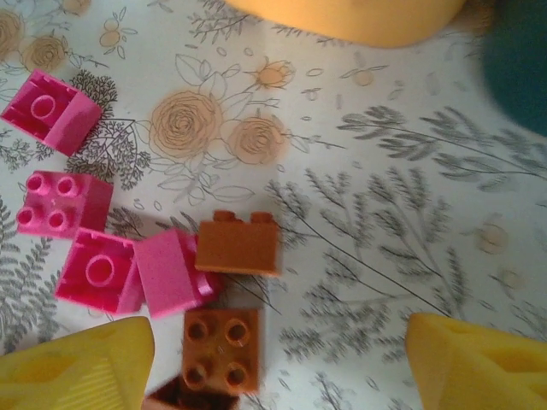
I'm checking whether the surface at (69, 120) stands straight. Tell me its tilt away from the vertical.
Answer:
0 deg
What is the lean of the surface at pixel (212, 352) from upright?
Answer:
88 deg
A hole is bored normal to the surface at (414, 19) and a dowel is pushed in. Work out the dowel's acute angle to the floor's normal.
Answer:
79 deg
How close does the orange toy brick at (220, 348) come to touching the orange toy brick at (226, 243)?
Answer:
1.6 centimetres
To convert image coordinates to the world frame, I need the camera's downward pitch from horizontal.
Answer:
75 deg
